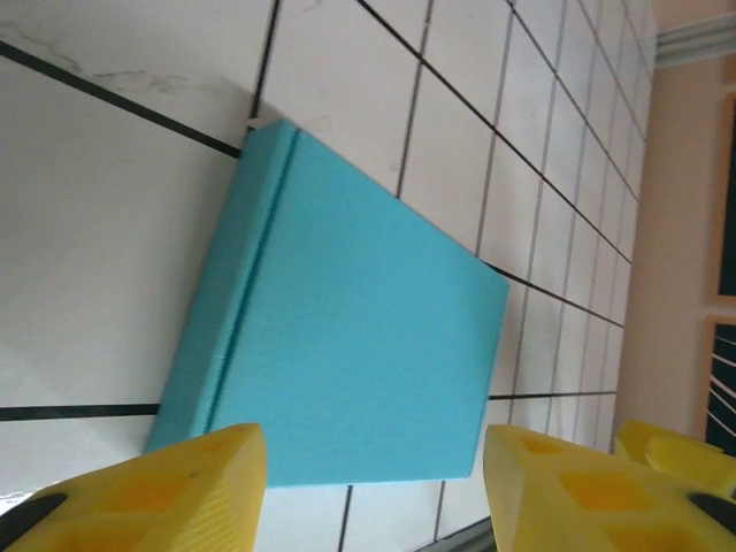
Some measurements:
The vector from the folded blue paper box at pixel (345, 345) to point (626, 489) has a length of 133 mm.
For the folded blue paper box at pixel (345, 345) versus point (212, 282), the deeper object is the folded blue paper box at pixel (345, 345).
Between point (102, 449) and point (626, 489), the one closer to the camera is point (626, 489).
